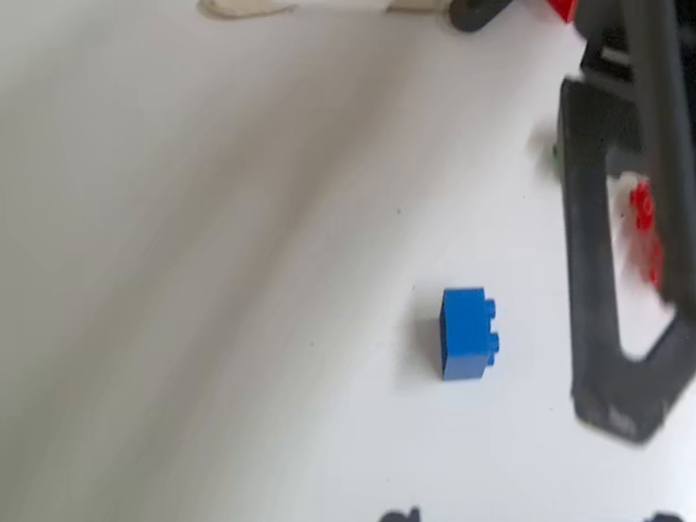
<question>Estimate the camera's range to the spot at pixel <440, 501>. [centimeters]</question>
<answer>Approximately 29.1 centimeters.</answer>
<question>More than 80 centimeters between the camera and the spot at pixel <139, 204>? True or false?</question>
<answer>false</answer>
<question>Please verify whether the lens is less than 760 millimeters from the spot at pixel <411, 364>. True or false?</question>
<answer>true</answer>
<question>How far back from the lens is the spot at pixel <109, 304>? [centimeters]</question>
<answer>34.3 centimeters or so.</answer>
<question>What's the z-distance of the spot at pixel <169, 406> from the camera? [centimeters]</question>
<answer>Looks like 32.0 centimeters.</answer>
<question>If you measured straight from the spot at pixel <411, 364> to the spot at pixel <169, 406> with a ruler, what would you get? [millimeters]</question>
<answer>I get 105 millimeters.</answer>
